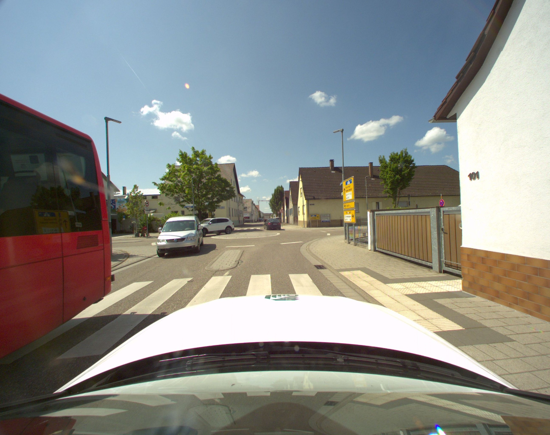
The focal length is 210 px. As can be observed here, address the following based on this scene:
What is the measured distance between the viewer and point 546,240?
8.90ft

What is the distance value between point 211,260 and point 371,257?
5636mm

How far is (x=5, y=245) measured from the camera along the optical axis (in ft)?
6.62

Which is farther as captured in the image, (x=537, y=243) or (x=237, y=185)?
(x=237, y=185)

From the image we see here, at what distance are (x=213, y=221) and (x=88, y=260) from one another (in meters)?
16.8

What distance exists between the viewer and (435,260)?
525cm

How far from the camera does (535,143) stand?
2.79m

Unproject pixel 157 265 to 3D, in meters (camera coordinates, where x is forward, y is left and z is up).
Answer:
(7.32, 4.31, -1.73)

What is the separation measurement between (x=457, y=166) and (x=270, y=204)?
63868mm

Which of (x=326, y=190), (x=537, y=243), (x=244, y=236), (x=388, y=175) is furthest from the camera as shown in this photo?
(x=326, y=190)

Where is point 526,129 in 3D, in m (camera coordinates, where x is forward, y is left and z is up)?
(2.87, -3.46, 1.20)

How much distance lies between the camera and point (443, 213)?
5012 mm

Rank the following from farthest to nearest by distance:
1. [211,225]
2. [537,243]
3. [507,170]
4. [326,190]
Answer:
[326,190], [211,225], [507,170], [537,243]

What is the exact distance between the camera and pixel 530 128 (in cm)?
283

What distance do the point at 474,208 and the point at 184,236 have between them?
31.2 ft

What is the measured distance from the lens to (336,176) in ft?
100

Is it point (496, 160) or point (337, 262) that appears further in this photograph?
point (337, 262)

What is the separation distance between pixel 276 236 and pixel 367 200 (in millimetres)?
17439

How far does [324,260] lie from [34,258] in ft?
21.4

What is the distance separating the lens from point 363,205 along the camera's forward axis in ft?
92.4

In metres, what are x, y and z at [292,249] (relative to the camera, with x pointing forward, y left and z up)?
(9.56, -0.61, -1.54)

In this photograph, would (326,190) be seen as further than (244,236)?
Yes

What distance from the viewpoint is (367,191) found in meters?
28.8
